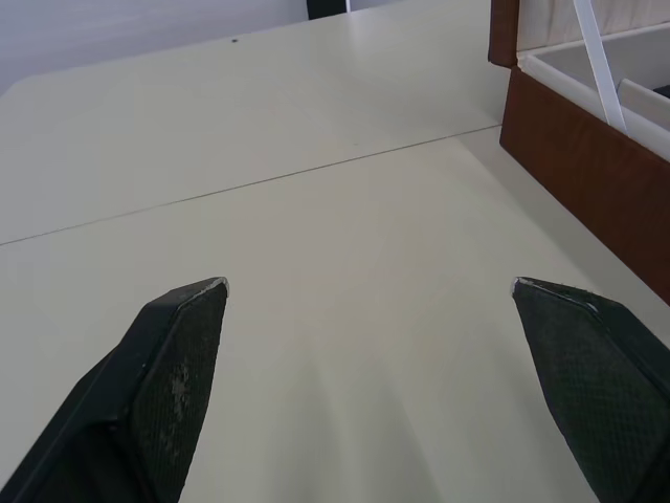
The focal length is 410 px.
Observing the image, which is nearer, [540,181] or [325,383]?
[325,383]

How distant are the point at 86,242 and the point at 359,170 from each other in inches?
7.02

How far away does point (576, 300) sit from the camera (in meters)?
0.076

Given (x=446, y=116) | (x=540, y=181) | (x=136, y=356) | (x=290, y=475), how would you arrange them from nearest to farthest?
(x=136, y=356) < (x=290, y=475) < (x=540, y=181) < (x=446, y=116)

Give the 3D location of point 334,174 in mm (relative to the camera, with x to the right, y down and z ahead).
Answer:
(-3, -52, 278)

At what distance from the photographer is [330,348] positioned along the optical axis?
0.176m

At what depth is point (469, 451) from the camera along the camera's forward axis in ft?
0.451

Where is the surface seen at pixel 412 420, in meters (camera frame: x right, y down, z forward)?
(0.027, 0.062, 0.150)

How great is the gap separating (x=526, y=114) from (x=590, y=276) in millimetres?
107

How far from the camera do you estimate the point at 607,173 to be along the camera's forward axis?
193mm

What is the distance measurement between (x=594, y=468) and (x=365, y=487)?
0.084m

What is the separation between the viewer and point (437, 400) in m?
0.153

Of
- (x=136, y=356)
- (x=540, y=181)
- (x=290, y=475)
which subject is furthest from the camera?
(x=540, y=181)

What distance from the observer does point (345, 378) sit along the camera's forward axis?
165 mm

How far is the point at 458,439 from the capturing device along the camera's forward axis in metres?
0.141

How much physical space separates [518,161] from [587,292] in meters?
0.205

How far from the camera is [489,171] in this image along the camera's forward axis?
0.260 m

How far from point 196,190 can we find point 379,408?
0.641 ft

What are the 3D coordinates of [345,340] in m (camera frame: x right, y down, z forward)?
(0.003, 0.038, 0.178)

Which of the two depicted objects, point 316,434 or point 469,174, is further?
point 469,174

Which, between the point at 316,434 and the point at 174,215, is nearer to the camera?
the point at 316,434

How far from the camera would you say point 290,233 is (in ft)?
0.772

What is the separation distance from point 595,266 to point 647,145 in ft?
0.189
